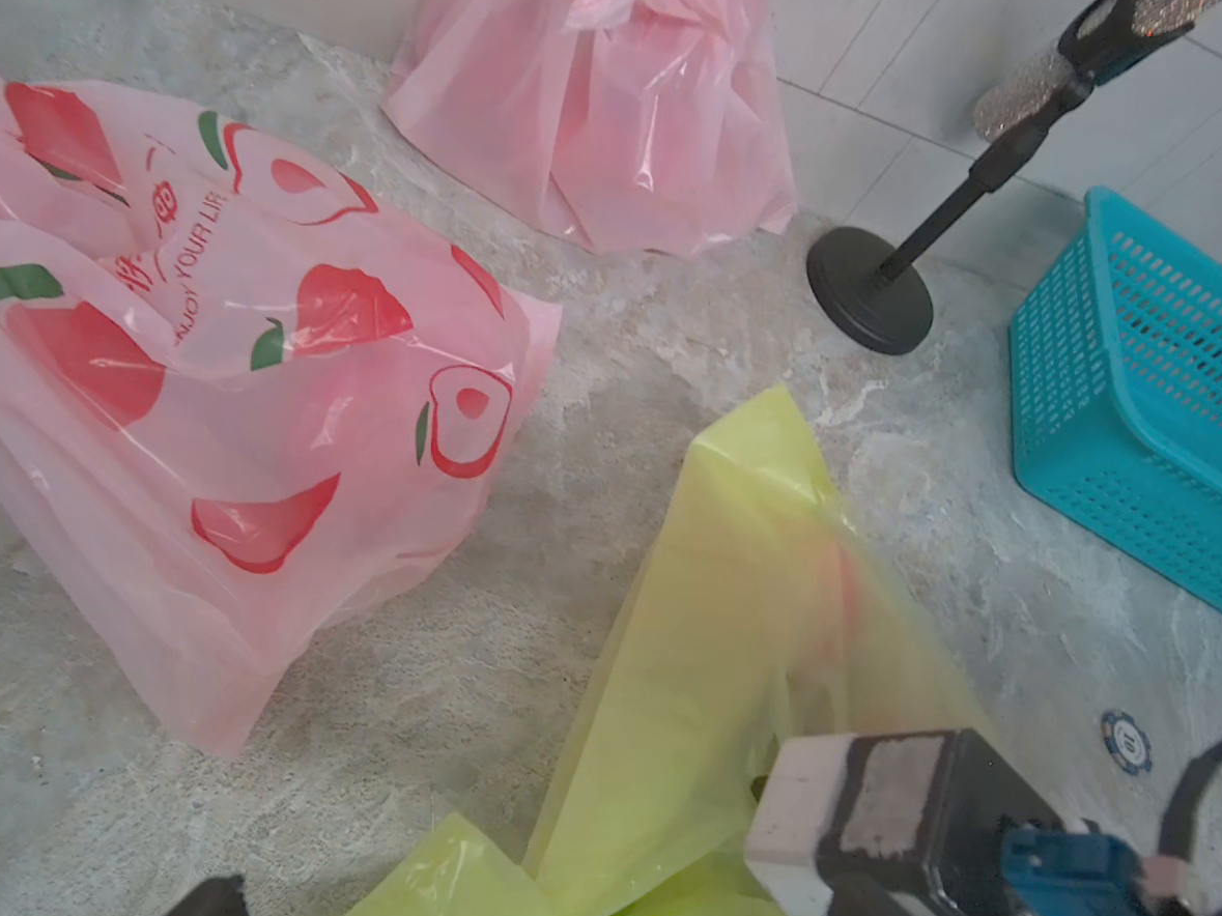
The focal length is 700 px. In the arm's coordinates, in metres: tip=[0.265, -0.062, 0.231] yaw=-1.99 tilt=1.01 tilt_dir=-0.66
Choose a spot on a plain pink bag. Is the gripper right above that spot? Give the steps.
Plain pink bag: pixel (608, 67)
Spot straight below the gripper: (356, 903)
Offset right in the picture ~ 0.073 m
Offset up in the picture ~ 0.364 m
Picture right, in the arm's axes = (cos(yaw), sin(yaw)) = (cos(-1.99), sin(-1.99)) = (-0.407, -0.913)
Picture up, in the arm's axes = (-sin(yaw), cos(yaw)) = (0.913, -0.407)
Move = offset right * picture right + offset up * picture up = 0.073 * (-0.407, -0.913) + 0.364 * (0.913, -0.407) = (0.303, -0.215) m
Goal = tip + move = (0.265, -0.062) + (0.303, -0.215) = (0.568, -0.277) m
Length of the move = sqrt(0.303**2 + (-0.215)**2) = 0.372 m
Lined up (within 0.02 m)? 0.372 >= 0.02, so no
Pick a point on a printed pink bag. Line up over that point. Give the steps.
Printed pink bag: pixel (220, 371)
Spot straight below the gripper: (356, 903)
Offset right in the picture ~ -0.078 m
Offset up in the picture ~ 0.159 m
Picture right, in the arm's axes = (cos(yaw), sin(yaw)) = (cos(-1.99), sin(-1.99)) = (-0.407, -0.913)
Picture up, in the arm's axes = (-sin(yaw), cos(yaw)) = (0.913, -0.407)
Move = offset right * picture right + offset up * picture up = -0.078 * (-0.407, -0.913) + 0.159 * (0.913, -0.407) = (0.177, 0.007) m
Goal = tip + move = (0.265, -0.062) + (0.177, 0.007) = (0.442, -0.055) m
Length of the move = sqrt(0.177**2 + 0.007**2) = 0.177 m
Lined up before moving (within 0.02 m)? 0.177 >= 0.02, so no
